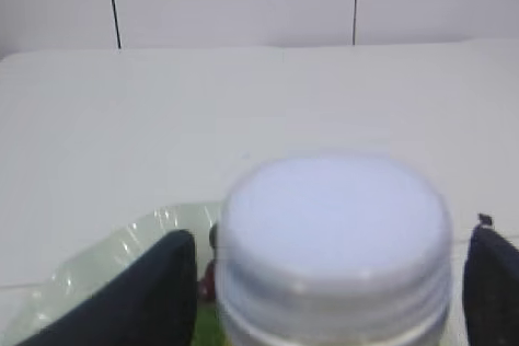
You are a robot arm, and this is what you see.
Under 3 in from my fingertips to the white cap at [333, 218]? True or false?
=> true
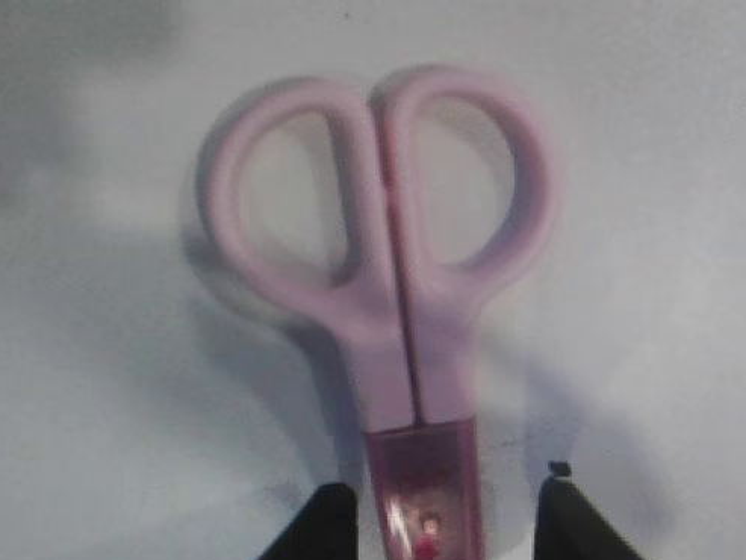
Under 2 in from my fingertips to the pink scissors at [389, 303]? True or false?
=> true
